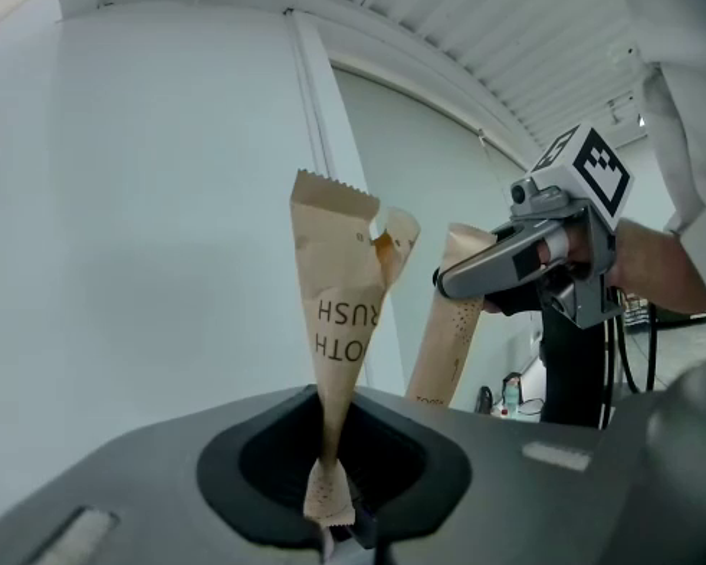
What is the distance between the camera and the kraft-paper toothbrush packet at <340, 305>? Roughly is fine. about 76 mm
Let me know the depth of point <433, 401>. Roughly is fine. about 184 mm
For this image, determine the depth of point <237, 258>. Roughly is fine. about 388 mm
